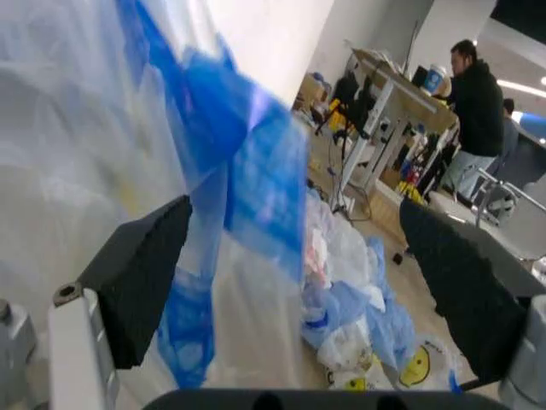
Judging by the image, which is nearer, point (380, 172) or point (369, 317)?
point (369, 317)

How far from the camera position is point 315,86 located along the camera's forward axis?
14.394 feet

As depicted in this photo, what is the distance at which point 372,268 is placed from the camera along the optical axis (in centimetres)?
102.3

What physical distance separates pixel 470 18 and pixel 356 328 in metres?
5.50

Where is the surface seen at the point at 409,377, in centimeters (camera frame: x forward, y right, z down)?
(91.7, 45.8, 42.8)

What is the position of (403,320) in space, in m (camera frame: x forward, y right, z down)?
(1.023, 0.488, 0.319)

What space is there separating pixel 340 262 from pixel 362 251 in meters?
0.10

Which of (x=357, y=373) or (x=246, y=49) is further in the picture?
(x=357, y=373)

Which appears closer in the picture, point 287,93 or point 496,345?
point 496,345

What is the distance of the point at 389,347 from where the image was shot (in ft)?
3.02

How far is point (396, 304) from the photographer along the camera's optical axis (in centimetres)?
104.9

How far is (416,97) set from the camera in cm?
152.9

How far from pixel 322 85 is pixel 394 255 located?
3.02m

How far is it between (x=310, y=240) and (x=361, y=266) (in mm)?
216

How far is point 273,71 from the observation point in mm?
508

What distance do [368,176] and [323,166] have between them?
47.7 cm

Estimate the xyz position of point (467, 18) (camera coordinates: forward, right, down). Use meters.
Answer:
(4.627, 3.289, -2.371)

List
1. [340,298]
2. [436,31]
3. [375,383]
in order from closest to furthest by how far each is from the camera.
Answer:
[375,383] → [340,298] → [436,31]

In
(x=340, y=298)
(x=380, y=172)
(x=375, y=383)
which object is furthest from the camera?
(x=380, y=172)

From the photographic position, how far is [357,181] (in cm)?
257.6

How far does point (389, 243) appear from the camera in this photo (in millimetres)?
2113

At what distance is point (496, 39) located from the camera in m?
4.63

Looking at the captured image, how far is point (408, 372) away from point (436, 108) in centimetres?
108.5
